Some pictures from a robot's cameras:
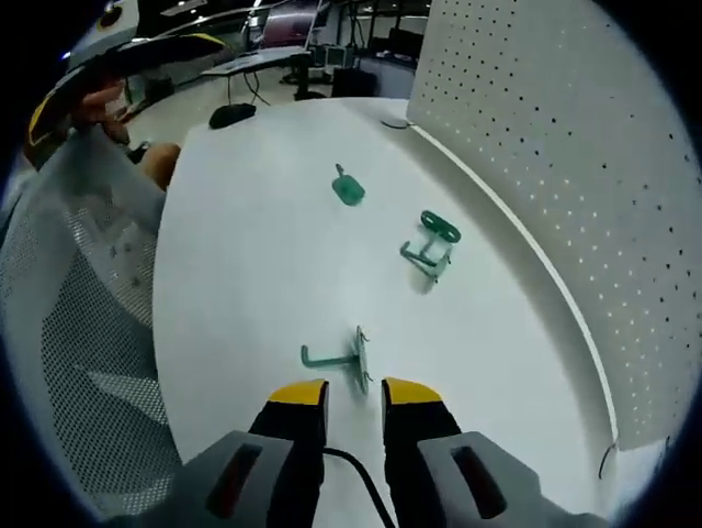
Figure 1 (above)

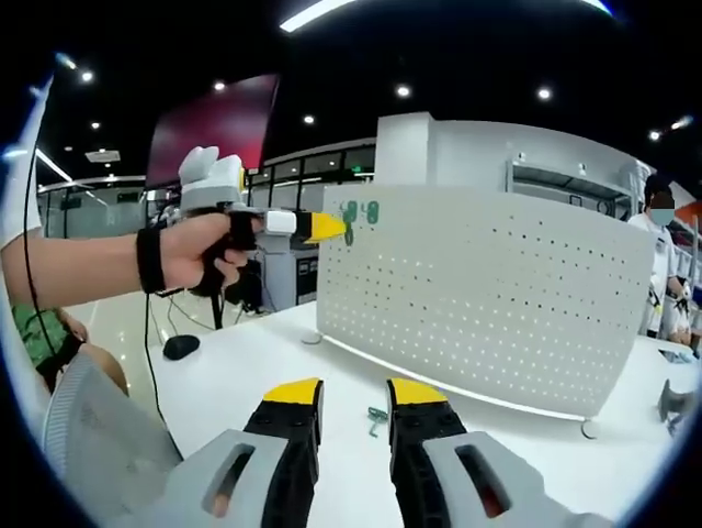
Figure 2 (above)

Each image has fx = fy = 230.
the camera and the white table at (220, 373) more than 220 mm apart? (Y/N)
Y.
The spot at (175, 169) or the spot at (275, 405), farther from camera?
The spot at (175, 169) lies farther out.
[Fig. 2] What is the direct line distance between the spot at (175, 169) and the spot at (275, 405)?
About 873 mm apart.
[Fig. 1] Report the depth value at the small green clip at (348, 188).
227 mm from the camera.
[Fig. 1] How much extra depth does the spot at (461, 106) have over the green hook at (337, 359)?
Something like 110 mm.
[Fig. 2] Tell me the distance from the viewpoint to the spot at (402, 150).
Roughly 2514 mm from the viewpoint.
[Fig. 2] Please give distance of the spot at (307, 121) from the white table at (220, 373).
Best guess: 3701 mm.
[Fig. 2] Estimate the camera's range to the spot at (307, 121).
Approximately 3018 mm.
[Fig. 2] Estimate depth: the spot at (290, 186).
Close to 4630 mm.
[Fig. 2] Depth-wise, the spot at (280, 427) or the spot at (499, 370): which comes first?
I'd say the spot at (280, 427).
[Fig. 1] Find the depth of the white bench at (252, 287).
It's about 169 mm away.
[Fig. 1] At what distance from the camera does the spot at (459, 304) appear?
I'd say 181 mm.
